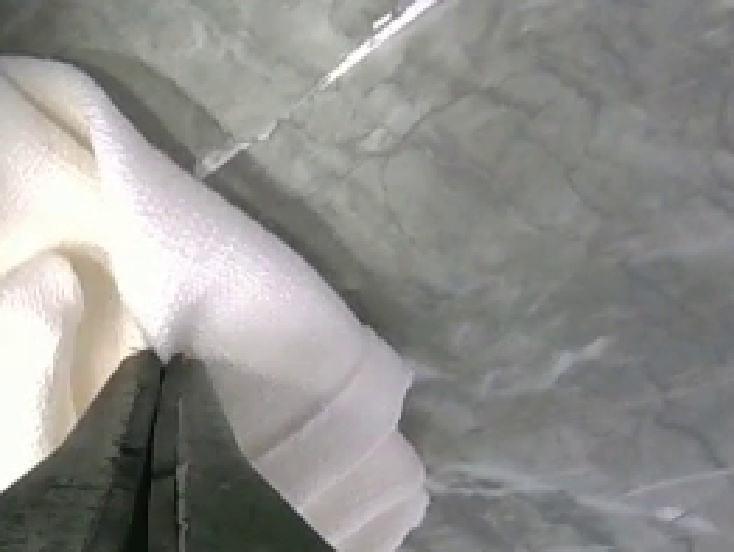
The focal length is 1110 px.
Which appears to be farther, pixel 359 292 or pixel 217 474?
pixel 359 292

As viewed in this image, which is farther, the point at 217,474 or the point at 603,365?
the point at 603,365

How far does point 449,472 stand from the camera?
0.17 m

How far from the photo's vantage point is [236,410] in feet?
0.49

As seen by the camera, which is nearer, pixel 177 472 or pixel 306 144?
pixel 177 472

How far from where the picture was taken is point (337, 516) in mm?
157

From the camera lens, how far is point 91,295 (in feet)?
0.49

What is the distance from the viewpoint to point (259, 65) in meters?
0.14

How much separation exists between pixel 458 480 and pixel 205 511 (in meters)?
0.09

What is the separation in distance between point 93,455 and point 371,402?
0.06 meters

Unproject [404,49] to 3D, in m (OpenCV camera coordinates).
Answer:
(0.005, -0.029, 0.142)

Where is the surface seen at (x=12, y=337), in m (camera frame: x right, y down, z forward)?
(-0.048, 0.008, 0.145)

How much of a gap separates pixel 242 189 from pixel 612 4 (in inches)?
2.09

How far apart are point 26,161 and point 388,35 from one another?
0.166 ft

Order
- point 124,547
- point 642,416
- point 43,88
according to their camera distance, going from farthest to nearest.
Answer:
point 642,416 > point 43,88 > point 124,547

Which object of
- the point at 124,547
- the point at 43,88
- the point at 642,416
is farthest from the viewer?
the point at 642,416

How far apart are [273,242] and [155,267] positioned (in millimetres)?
17

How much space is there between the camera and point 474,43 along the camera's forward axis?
142mm

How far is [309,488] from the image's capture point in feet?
0.51

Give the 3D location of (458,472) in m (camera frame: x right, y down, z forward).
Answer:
(0.013, 0.030, 0.172)

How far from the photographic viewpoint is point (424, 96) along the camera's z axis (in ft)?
0.48

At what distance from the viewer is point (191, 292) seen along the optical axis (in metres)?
0.14
